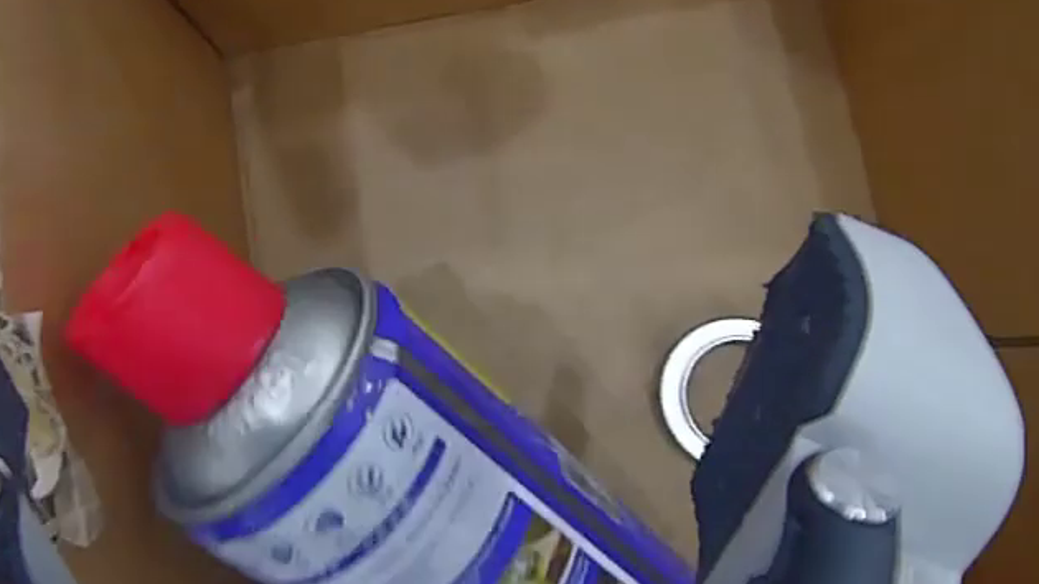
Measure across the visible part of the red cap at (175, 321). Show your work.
Physical size ~ 3.2 cm
Opposite edges: (122, 389), (231, 251)
Size in pixels = sqrt((231 - 122)**2 + (389 - 251)**2) = 176 px
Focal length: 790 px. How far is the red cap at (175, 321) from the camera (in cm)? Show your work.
Distance from the camera = focal length * physical size / size in pixels = 790 * 3.2 / 176 = 14.4 cm
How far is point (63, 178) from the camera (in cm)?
16.4
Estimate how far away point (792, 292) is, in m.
0.10
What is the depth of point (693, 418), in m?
0.26
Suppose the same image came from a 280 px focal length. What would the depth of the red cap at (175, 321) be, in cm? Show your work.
Distance from the camera = focal length * physical size / size in pixels = 280 * 3.2 / 176 = 5.1 cm
